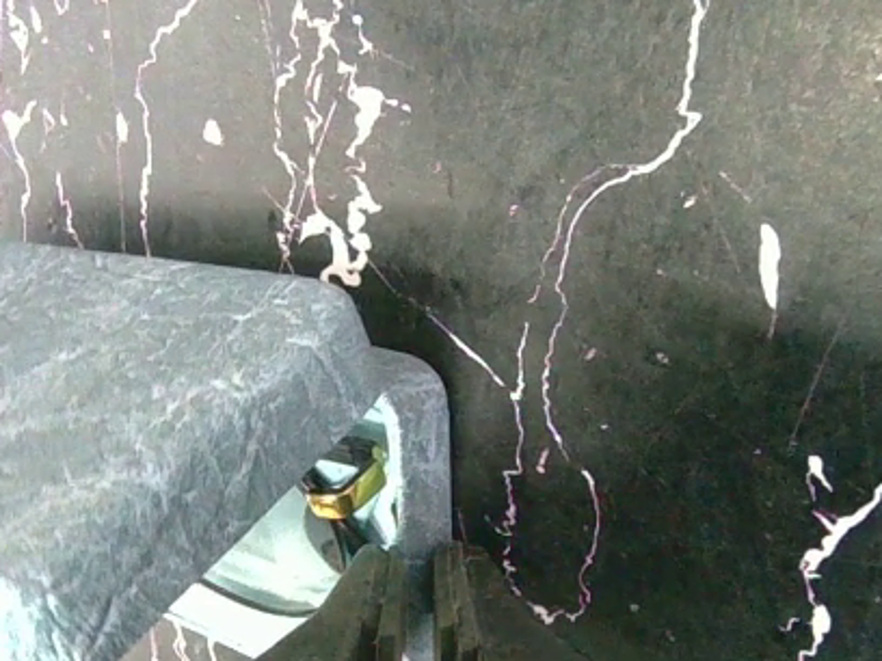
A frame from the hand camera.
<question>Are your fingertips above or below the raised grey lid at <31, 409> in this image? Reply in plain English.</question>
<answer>In the image, the fingertips are below the raised grey lid at <31, 409>.</answer>
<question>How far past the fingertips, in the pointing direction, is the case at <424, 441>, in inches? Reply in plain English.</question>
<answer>The forward offset of the case at <424, 441> from the gripper's fingertips along the gripper's pointing direction is 0.3 in.</answer>
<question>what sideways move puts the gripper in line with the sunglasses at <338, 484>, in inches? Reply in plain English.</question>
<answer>I need to move sideways to line up with the sunglasses at <338, 484>, and the move is 0.4 in to the left.</answer>
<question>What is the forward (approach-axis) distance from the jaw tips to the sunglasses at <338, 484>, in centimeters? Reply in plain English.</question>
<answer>The approach depth from the fingertips to the sunglasses at <338, 484> is about 1.1 cm.</answer>
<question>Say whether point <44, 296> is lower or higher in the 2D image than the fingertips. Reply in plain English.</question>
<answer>Point <44, 296> is higher in the 2D image.</answer>
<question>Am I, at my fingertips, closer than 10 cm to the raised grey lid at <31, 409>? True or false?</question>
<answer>True.</answer>
